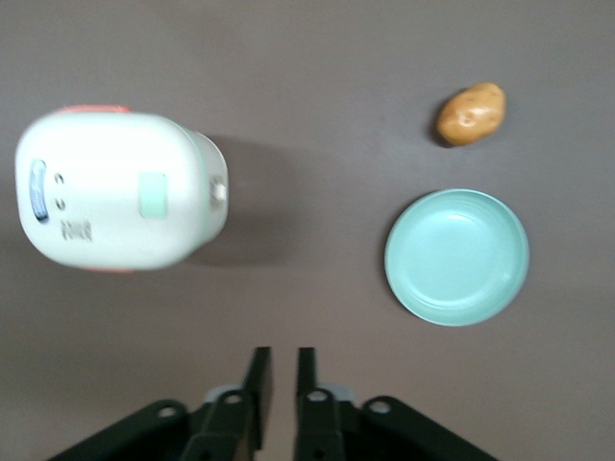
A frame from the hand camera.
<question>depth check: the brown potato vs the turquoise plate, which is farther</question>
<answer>the turquoise plate</answer>
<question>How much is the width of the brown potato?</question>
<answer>~2.5 inches</answer>
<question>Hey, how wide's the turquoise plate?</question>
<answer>~7.9 inches</answer>
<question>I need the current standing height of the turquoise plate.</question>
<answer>~0.8 inches</answer>
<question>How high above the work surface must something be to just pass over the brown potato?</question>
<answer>~2.1 inches</answer>
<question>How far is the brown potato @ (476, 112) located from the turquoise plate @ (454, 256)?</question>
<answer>~7.9 inches</answer>
